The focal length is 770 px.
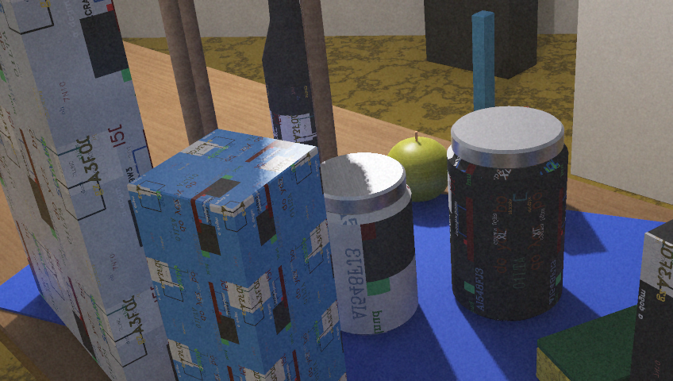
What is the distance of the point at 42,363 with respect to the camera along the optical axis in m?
0.615

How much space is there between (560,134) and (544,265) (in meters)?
0.099

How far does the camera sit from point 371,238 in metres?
0.551

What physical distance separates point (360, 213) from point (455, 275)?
113mm

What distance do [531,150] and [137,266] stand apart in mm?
277

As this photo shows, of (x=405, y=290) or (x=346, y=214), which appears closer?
(x=346, y=214)

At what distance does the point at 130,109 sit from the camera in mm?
476

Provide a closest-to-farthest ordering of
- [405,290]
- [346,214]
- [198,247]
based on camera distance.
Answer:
1. [198,247]
2. [346,214]
3. [405,290]

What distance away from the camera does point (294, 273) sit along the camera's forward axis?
419mm

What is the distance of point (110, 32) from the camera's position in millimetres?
453

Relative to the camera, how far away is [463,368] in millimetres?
556

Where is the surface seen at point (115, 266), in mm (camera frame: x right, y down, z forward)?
(-145, 50, 505)

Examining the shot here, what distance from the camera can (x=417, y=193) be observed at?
0.745m

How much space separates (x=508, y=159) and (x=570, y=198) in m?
0.254

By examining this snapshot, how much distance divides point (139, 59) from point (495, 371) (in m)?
0.930

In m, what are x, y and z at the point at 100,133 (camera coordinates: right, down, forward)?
(-0.144, -0.035, 0.469)

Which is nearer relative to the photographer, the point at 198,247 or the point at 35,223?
the point at 198,247

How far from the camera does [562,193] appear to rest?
556 mm

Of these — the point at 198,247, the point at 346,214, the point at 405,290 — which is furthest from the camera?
the point at 405,290

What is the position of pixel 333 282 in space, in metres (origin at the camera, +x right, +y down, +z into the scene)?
(-0.002, 0.055, 0.457)

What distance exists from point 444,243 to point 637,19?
1.407 meters

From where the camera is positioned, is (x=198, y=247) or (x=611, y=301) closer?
(x=198, y=247)

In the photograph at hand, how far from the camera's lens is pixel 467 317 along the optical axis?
0.607 metres
